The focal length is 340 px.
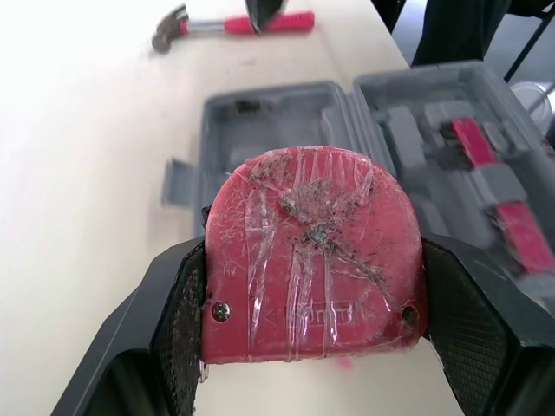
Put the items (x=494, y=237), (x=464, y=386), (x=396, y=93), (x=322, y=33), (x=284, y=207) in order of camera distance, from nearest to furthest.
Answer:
(x=464, y=386) < (x=284, y=207) < (x=494, y=237) < (x=396, y=93) < (x=322, y=33)

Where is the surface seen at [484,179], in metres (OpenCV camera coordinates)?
(0.131, -0.019, 0.217)

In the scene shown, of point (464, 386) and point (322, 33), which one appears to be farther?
point (322, 33)

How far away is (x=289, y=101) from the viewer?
287 mm

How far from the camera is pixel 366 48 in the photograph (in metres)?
0.334

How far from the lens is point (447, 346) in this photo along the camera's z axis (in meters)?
0.077

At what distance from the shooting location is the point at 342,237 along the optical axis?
0.087 metres

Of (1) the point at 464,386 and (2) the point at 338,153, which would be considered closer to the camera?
(1) the point at 464,386

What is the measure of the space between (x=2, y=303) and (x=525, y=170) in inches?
14.12

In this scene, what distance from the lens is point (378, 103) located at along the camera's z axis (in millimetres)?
277

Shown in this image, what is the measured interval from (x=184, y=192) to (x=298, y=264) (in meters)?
0.167

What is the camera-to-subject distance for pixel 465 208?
0.215m

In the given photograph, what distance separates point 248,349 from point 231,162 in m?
0.187

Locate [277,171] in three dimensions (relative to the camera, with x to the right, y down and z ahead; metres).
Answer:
(-0.001, -0.010, 0.093)

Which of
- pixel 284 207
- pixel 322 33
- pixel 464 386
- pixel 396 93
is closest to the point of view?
pixel 464 386

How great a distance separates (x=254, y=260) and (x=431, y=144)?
0.208 m

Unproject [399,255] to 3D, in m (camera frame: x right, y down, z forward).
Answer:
(0.030, 0.012, 0.086)

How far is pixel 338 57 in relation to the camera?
1.083 ft

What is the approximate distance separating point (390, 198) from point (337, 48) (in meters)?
0.293

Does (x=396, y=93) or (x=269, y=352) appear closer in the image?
(x=269, y=352)

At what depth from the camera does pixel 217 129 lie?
0.919 ft

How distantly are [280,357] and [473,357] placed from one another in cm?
4.1

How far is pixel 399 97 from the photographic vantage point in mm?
278
